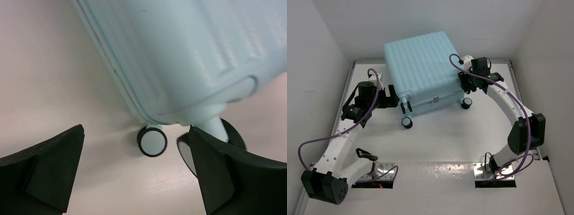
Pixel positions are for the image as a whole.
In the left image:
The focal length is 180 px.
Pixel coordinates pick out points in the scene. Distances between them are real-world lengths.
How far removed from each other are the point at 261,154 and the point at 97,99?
417mm

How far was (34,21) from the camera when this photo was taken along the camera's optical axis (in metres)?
0.34

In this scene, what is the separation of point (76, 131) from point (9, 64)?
0.962 ft

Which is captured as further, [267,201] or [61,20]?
[61,20]

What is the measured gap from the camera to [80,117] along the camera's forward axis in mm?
342

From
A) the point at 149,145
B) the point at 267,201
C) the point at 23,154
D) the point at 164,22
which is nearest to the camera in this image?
the point at 267,201

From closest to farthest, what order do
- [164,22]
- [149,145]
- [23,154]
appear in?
1. [23,154]
2. [164,22]
3. [149,145]

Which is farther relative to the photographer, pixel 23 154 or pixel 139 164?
pixel 139 164

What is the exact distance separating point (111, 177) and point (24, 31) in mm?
328

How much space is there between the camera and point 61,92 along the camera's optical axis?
33.8cm

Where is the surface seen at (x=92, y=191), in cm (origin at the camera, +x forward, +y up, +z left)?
(33.4, -16.0, 10.1)

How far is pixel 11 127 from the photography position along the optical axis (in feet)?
1.02

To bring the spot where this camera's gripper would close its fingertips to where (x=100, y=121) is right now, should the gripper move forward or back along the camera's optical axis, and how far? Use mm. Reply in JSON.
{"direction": "forward", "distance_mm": 201}

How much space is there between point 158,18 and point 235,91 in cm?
9.1

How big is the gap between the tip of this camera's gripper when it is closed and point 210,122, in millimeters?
67

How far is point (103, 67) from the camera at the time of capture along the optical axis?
36.2 cm

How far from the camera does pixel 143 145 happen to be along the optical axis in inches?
12.96

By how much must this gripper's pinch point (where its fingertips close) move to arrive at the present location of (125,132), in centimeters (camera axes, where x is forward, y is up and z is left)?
(21.1, -3.1, 3.3)

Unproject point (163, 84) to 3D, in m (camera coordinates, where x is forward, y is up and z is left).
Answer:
(0.160, 0.022, -0.017)

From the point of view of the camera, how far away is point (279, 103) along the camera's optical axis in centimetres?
46.4

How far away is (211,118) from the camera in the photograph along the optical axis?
0.16 metres

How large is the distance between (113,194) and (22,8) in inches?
15.87

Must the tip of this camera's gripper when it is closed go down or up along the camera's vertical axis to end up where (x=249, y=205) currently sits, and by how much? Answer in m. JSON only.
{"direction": "down", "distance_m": 0.020}

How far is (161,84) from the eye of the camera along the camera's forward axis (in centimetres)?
16.2

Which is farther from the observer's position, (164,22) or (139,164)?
(139,164)

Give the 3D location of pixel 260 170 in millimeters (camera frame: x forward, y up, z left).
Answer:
(58, -21, -39)

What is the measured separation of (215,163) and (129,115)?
28.0cm
